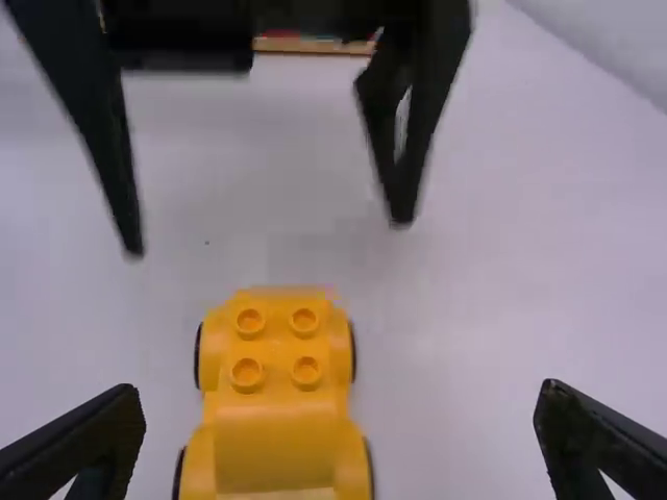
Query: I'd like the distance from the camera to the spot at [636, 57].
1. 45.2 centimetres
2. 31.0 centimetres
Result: 1
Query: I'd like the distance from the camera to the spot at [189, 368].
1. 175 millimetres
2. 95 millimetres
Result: 1
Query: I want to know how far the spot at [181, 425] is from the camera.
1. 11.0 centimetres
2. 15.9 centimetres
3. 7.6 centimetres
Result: 2
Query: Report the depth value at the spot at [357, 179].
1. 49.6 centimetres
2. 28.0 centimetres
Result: 2
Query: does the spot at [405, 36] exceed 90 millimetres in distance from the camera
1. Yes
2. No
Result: 1
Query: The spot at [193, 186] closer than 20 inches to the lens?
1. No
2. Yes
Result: 2
